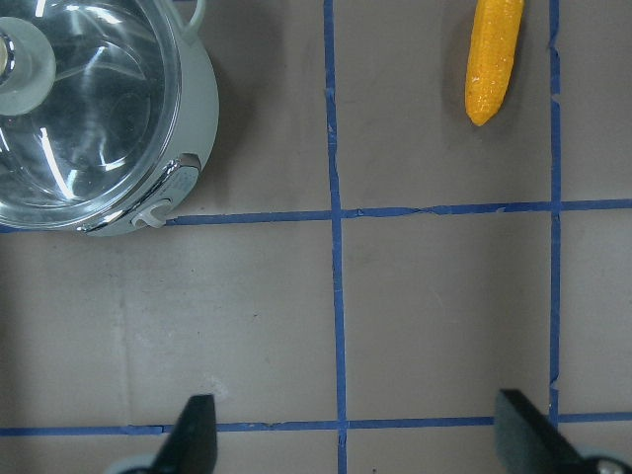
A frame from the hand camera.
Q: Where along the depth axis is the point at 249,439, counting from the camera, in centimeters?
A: Looks like 52.0 centimeters.
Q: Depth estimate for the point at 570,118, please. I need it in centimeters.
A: Somewhere near 48.3 centimeters.
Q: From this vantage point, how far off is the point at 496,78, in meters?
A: That's 0.450 meters.
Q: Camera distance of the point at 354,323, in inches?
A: Estimated at 19.9 inches.
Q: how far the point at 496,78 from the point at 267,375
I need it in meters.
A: Roughly 0.396 meters.
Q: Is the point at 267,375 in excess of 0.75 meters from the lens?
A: No
